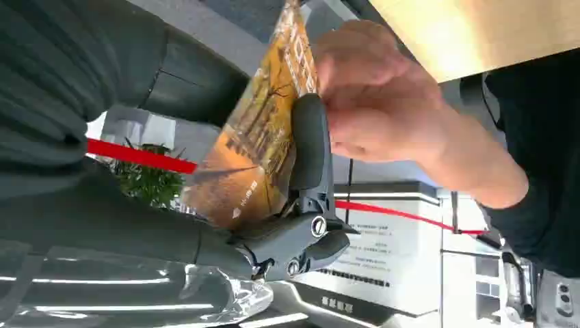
distance camera pixel column 526, row 295
(1) 0.72 meters
(2) 1.58 meters
-> 2
